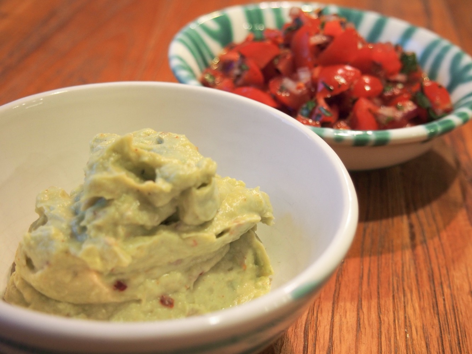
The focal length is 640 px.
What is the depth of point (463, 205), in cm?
25.7
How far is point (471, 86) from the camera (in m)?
0.28
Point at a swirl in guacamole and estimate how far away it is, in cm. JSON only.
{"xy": [144, 236], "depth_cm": 18.3}
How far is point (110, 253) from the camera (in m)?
0.18
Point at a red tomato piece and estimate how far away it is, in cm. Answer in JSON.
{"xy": [378, 60], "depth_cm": 29.1}
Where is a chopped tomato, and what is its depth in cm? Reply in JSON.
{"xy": [328, 75], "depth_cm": 27.2}
